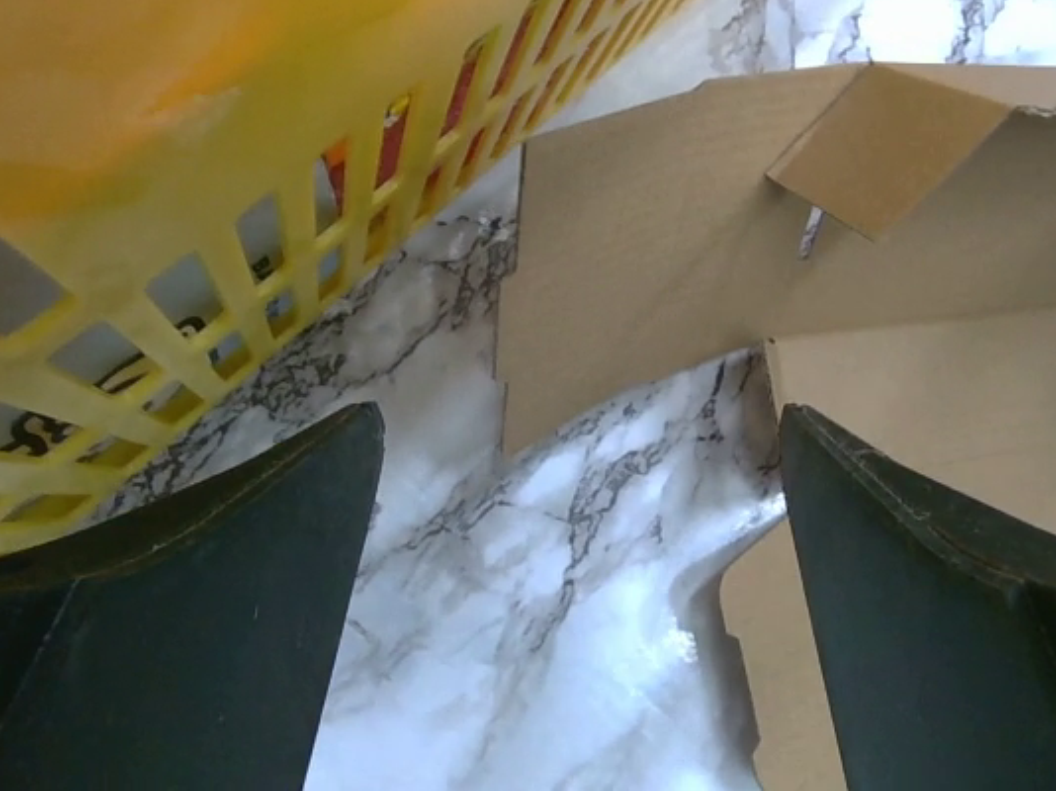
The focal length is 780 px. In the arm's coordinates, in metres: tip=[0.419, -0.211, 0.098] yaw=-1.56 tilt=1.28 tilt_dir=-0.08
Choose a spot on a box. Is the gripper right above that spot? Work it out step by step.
Box: at (1007, 305)
Where the gripper would land: (512, 492)
Gap right in the picture ≈ 0.183 m
Gap up in the picture ≈ 0.077 m
Picture right, in the arm's axes = (cos(yaw), sin(yaw)) = (cos(-1.56), sin(-1.56)) = (0.011, -1.000)
Picture up, in the arm's axes = (-sin(yaw), cos(yaw)) = (1.000, 0.011)
Move = gap right · picture right + gap up · picture up = 0.183 · (0.011, -1.000) + 0.077 · (1.000, 0.011) = (0.079, -0.182) m
Target = tip + move = (0.419, -0.211) + (0.079, -0.182) = (0.498, -0.393) m
Distance to move = √(0.079² + (-0.182)²) = 0.198 m
Lined up (within 0.02 m)? 0.198 ≥ 0.02, so no
